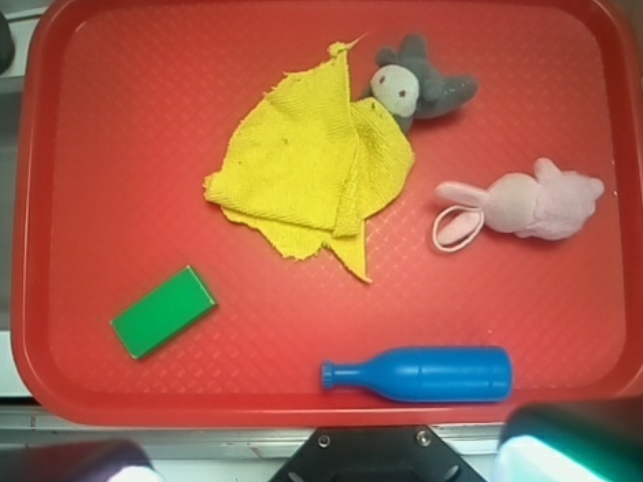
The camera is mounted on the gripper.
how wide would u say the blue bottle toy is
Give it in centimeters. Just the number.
3.3
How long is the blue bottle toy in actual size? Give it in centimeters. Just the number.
11.2
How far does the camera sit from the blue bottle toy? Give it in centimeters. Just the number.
26.6
